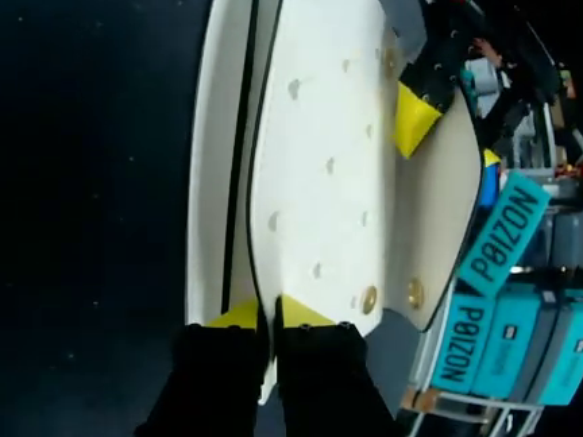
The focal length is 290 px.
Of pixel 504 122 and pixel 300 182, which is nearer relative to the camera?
pixel 300 182

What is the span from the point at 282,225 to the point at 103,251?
6.9 cm

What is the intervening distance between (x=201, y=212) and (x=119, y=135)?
4.8 cm

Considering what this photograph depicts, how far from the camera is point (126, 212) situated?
0.093m

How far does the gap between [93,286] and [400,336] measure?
1.232 ft

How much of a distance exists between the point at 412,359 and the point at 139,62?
0.559 meters

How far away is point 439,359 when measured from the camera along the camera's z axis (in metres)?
0.781

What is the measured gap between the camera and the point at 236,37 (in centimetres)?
12.2

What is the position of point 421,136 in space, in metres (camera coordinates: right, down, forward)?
(0.081, -0.048, 0.159)

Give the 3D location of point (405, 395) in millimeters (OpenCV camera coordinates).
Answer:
(421, 653, 838)

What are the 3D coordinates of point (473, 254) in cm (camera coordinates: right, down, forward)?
(53.1, 11.7, 71.4)

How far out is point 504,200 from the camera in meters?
0.644

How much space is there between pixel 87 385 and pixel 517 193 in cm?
89.9

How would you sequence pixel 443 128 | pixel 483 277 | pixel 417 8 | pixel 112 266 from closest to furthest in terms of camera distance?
pixel 112 266 < pixel 443 128 < pixel 417 8 < pixel 483 277

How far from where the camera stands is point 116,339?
0.090 metres

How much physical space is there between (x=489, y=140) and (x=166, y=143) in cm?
21.3

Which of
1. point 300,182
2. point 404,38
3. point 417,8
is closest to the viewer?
point 300,182

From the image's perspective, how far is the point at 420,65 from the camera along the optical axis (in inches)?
5.20

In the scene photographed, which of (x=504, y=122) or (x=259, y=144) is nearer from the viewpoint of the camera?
(x=259, y=144)

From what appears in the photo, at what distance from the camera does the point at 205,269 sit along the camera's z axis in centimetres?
12.1

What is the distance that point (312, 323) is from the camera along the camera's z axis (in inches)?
3.48

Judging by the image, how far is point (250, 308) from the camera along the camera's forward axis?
9.9 cm

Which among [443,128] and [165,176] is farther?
[443,128]
